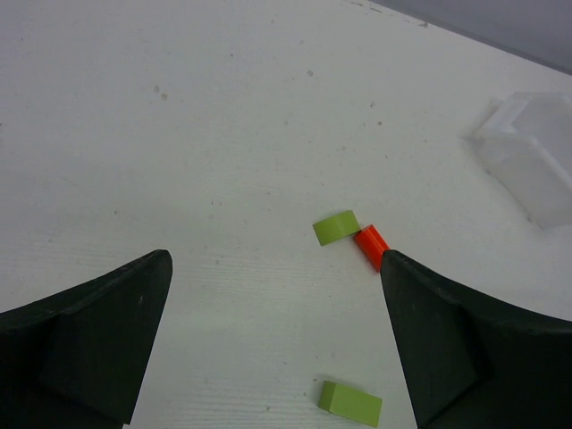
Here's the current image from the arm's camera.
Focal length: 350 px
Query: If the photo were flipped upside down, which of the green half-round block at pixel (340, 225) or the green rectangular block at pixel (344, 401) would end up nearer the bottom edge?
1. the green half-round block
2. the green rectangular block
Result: 1.
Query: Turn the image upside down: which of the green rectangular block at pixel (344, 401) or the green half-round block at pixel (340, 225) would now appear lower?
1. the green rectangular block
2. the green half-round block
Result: 2.
